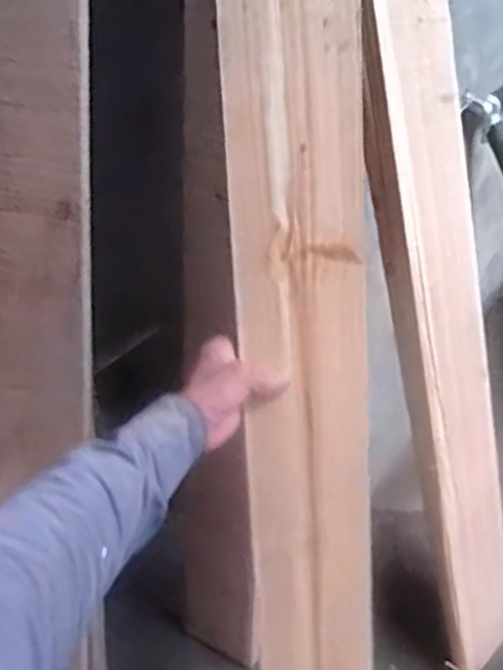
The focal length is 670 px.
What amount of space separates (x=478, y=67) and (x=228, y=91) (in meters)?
0.677

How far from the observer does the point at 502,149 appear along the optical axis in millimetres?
1081

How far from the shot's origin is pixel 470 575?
93.3 cm

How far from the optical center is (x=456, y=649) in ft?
3.127

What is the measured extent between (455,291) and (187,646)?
27.10 inches

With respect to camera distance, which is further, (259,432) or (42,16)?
(259,432)

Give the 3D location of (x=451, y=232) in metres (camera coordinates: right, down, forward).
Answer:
(0.235, -0.121, 0.767)

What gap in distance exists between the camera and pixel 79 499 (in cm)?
47.3

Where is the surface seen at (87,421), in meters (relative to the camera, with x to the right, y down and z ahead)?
(-0.172, 0.091, 0.744)

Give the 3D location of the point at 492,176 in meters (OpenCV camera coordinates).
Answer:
(0.449, -0.297, 1.207)

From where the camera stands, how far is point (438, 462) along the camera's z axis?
2.711 ft

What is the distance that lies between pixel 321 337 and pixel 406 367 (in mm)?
206

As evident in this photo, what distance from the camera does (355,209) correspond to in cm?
60.7

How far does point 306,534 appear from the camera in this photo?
70.5 centimetres

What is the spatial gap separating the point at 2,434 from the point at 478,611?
0.695 metres

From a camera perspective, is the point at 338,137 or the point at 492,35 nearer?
the point at 338,137

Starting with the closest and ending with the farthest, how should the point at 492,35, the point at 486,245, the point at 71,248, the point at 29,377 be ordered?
the point at 71,248 → the point at 29,377 → the point at 492,35 → the point at 486,245

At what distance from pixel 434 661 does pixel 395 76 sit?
2.749 feet

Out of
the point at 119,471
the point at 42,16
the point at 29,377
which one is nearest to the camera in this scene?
the point at 119,471

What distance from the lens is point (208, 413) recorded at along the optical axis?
0.594 m

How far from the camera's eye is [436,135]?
2.378 feet

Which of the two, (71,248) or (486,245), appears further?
(486,245)

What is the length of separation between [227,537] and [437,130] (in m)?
0.688
